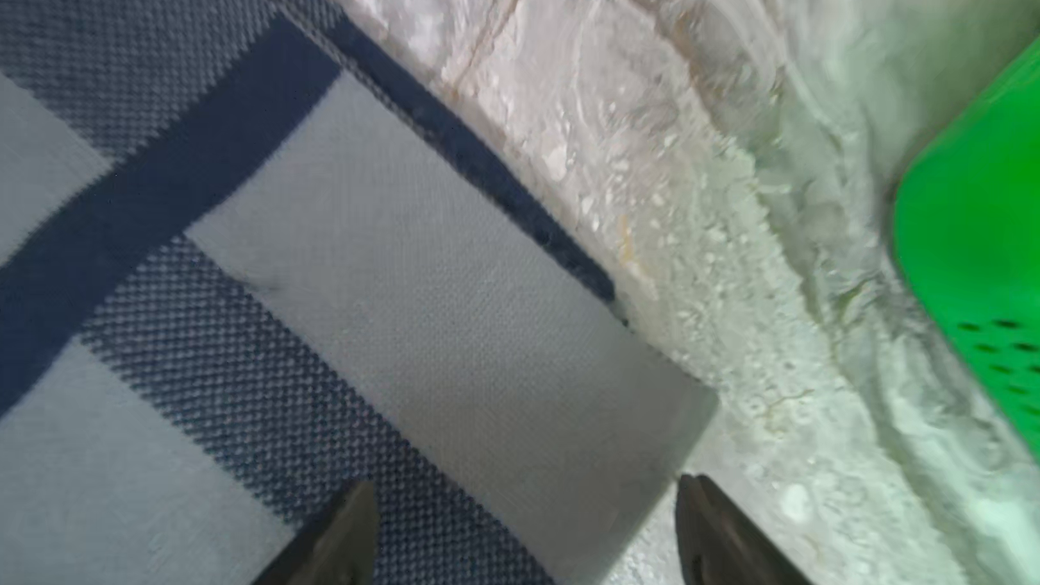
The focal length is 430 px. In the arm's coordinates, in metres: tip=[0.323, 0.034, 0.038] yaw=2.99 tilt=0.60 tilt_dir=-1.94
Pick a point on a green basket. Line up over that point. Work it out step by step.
Green basket: pixel (1026, 195)
Spot straight below the gripper: (522, 477)
Error right in the image ~ 0.119 m
Error up in the image ~ 0.063 m
Image right, in the arm's axes = (cos(yaw), sin(yaw)) = (cos(2.99), sin(2.99)) = (-0.989, 0.151)
Image up, in the arm's axes = (-sin(yaw), cos(yaw)) = (-0.151, -0.989)
Move = error right * image right + error up * image up = 0.119 * (-0.989, 0.151) + 0.063 * (-0.151, -0.989) = (-0.127, -0.044) m
New position = tip + move = (0.323, 0.034) + (-0.127, -0.044) = (0.196, -0.010) m
Distance to move = sqrt((-0.127)**2 + (-0.044)**2) = 0.134 m
Lined up before moving (within 0.02 m)? 0.134 >= 0.02, so no
